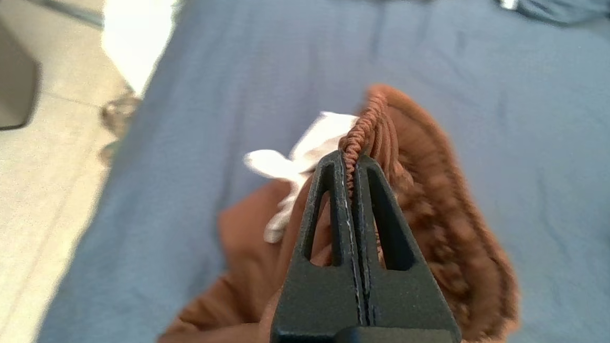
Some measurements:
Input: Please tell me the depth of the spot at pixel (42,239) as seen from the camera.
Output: 0.814 m
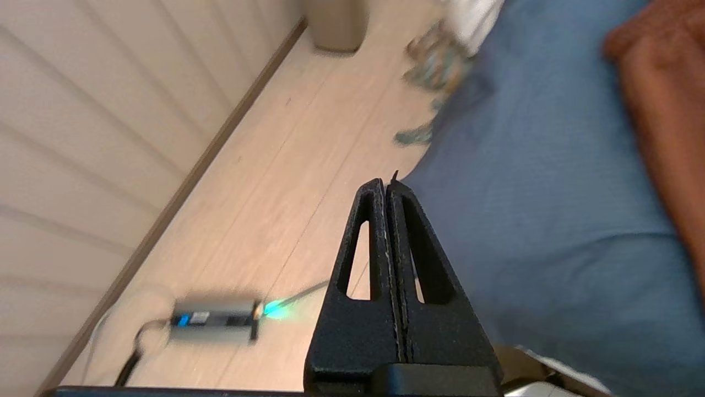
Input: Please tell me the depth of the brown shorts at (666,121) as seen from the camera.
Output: 0.362 m
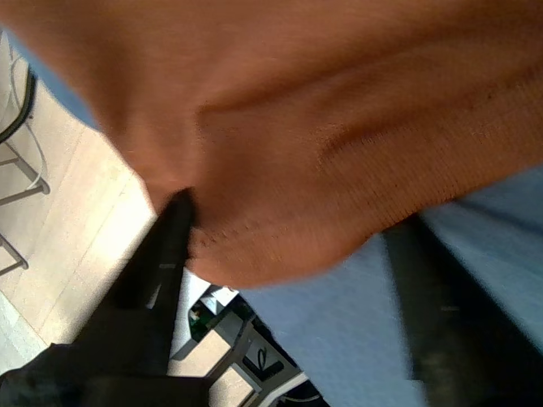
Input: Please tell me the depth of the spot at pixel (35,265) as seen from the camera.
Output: 1.406 m
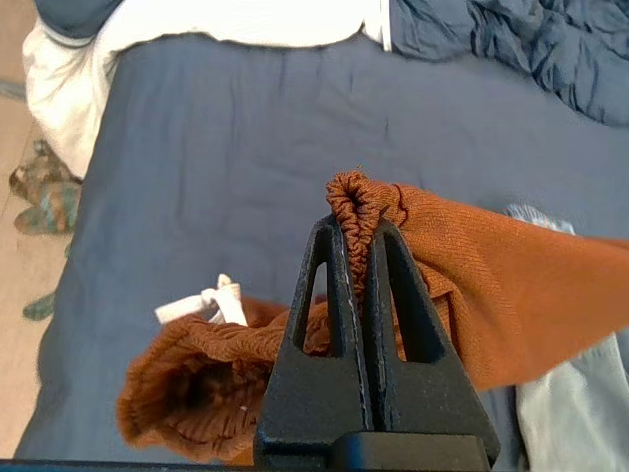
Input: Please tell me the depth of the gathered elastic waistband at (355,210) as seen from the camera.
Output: 0.148 m
